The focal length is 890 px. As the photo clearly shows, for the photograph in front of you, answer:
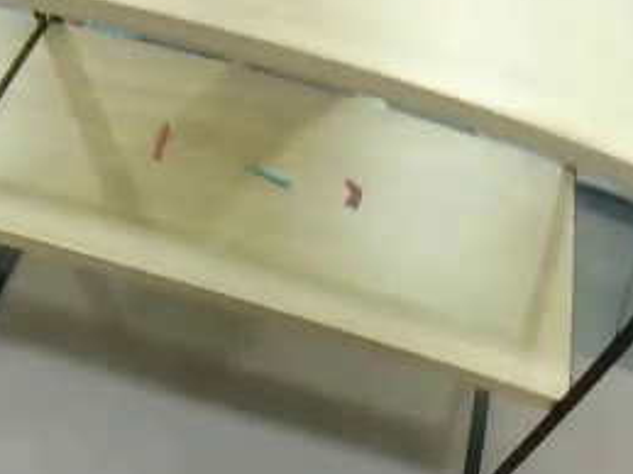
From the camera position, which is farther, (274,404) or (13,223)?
(274,404)

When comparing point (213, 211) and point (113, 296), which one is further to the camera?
point (113, 296)

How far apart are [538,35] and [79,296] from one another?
1.346 ft

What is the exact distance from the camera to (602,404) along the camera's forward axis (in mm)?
718

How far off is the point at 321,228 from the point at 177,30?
20.6cm

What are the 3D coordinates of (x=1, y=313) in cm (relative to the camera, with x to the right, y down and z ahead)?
(-23.9, 5.7, 64.3)

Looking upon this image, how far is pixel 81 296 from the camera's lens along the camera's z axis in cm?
66.9

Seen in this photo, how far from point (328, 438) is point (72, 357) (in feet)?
0.657

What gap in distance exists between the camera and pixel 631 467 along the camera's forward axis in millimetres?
686

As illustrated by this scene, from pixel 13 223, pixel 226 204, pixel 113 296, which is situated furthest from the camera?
pixel 113 296

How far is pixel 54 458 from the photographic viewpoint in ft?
1.916

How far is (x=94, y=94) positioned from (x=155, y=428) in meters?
0.241

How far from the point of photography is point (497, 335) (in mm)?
529

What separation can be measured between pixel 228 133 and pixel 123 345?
186 mm

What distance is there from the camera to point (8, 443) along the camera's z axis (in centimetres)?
58.1

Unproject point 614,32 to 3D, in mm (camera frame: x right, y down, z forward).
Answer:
(158, -108, 442)

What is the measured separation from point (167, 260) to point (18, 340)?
0.194 metres

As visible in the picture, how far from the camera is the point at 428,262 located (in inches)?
21.79

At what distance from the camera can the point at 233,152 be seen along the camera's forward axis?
1.885ft

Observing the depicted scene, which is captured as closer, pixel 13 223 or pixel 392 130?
pixel 13 223

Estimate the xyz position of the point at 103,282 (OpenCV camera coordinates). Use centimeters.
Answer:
(-16.6, 3.5, 68.1)

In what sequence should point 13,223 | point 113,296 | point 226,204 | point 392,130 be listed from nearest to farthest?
point 13,223 → point 226,204 → point 392,130 → point 113,296

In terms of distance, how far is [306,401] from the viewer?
657 mm
